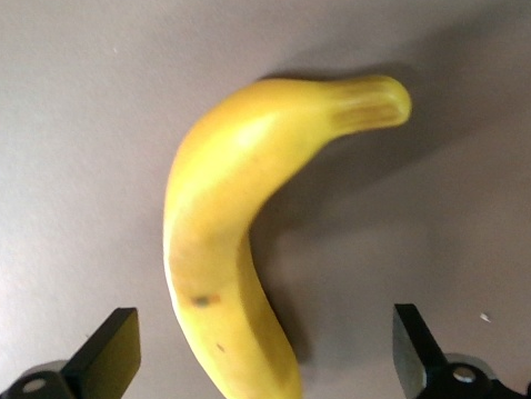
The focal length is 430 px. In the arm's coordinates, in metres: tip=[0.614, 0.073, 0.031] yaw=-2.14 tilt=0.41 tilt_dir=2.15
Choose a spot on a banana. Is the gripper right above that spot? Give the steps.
Banana: pixel (242, 249)
Where the gripper would land: (287, 249)
Error right in the picture: about -0.013 m
Error up in the picture: about 0.020 m
Picture right, in the arm's axes = (cos(yaw), sin(yaw)) = (cos(-2.14), sin(-2.14)) = (-0.539, -0.842)
Picture up, in the arm's axes = (-sin(yaw), cos(yaw)) = (0.842, -0.539)
Move = error right * picture right + error up * picture up = -0.013 * (-0.539, -0.842) + 0.020 * (0.842, -0.539) = (0.024, 0.000) m
Target = tip + move = (0.614, 0.073) + (0.024, 0.000) = (0.638, 0.073) m
Length of the move = sqrt(0.024^2 + 0.000^2) = 0.024 m
Lined up (within 0.02 m)? 0.024 >= 0.02, so no
